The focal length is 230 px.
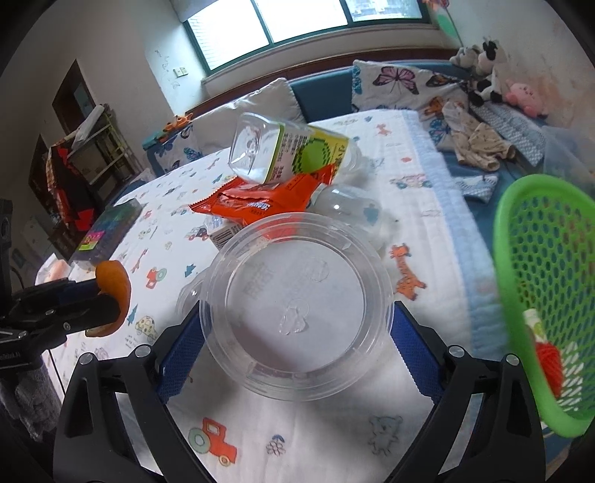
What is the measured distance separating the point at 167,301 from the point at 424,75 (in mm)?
1236

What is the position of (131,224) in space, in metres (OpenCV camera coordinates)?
(-0.413, -0.036, 0.455)

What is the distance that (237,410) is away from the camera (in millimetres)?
125

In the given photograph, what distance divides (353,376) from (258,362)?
46 mm

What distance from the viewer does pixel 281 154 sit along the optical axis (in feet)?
0.562

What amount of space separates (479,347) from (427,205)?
0.144m

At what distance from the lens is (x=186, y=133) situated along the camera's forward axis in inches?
46.07

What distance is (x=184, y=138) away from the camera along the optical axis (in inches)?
46.75

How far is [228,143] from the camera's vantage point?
1105 millimetres

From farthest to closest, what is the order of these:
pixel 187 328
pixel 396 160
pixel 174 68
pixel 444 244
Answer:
pixel 174 68, pixel 396 160, pixel 444 244, pixel 187 328

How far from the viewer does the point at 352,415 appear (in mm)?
105

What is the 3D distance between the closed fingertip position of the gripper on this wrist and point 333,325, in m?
0.032

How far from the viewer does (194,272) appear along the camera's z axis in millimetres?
242

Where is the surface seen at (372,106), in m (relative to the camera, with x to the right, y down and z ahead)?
(0.336, -0.615, 0.892)

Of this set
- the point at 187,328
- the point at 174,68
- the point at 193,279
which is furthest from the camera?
the point at 174,68

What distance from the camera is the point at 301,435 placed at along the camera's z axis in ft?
0.341

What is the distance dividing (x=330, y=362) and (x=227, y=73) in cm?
216.6

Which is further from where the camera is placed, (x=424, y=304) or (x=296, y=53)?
(x=296, y=53)

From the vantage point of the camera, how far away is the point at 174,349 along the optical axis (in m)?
0.071

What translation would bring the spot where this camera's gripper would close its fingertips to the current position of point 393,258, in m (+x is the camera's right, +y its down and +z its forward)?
(0.075, -0.021, 0.045)

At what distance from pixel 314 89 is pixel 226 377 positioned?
122.6 centimetres

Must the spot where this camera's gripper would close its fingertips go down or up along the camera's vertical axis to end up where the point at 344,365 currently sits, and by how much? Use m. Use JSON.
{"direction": "down", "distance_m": 0.023}

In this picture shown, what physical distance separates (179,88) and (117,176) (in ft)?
3.536

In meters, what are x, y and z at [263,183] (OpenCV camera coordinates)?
(-0.029, -0.045, 0.180)

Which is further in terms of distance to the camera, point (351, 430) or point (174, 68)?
point (174, 68)

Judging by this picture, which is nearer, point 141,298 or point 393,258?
point 393,258

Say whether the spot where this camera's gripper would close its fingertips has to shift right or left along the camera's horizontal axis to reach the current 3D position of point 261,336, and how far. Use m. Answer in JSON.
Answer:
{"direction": "left", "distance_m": 0.018}
